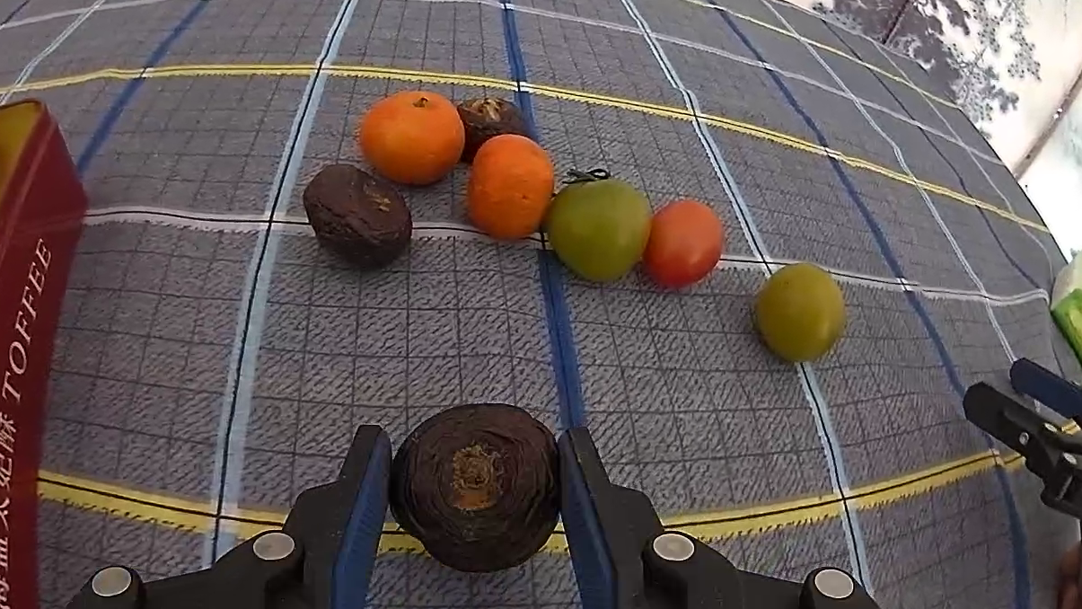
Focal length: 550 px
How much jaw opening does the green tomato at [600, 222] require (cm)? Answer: 3.6 centimetres
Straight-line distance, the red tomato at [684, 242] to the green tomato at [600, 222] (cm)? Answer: 3.3 centimetres
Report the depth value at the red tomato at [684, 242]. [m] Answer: 0.186 metres
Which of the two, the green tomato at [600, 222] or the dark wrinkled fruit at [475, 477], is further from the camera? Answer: the green tomato
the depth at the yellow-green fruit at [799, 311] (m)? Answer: 0.174 metres
